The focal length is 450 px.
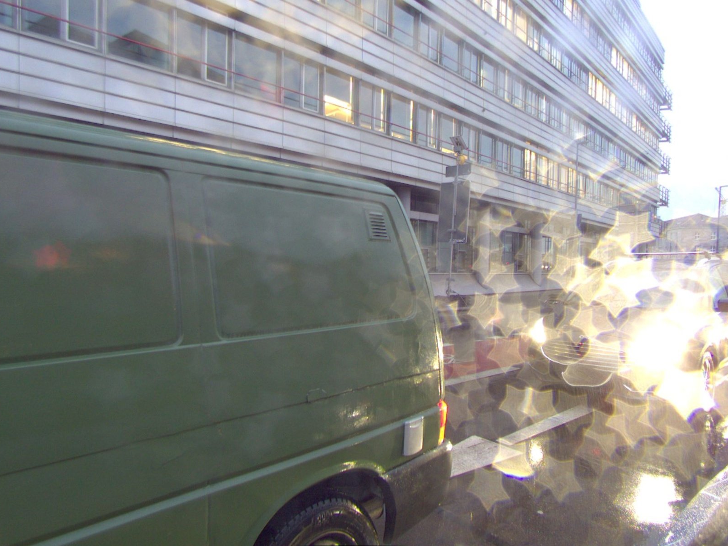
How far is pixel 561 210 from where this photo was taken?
2636 centimetres

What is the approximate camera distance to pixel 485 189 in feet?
66.1

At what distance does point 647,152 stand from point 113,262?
47.1 meters

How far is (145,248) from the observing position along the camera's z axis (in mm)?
1216

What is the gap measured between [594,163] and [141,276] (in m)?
33.1

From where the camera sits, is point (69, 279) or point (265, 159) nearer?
point (69, 279)

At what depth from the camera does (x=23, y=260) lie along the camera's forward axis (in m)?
1.12

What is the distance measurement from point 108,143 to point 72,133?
0.29ft

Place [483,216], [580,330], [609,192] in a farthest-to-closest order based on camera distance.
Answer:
[609,192] > [483,216] > [580,330]

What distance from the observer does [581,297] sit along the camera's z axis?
657 centimetres

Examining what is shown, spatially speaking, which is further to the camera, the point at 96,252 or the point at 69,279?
the point at 96,252

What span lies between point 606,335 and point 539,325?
0.91 meters

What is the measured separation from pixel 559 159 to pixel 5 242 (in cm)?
2834

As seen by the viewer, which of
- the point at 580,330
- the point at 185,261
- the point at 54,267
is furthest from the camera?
the point at 580,330

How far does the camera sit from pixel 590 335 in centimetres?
503

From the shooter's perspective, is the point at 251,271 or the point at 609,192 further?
the point at 609,192

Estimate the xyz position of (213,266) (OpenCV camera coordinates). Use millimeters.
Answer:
(-479, -19, 1426)

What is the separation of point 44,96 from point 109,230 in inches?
15.3

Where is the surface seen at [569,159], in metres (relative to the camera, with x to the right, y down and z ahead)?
(11.99, -6.41, 26.66)

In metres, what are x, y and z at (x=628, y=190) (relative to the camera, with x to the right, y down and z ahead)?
(20.73, -6.25, 35.97)

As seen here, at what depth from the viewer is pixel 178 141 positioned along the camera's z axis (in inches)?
58.6

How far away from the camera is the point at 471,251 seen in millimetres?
21932

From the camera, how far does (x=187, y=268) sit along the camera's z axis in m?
1.40
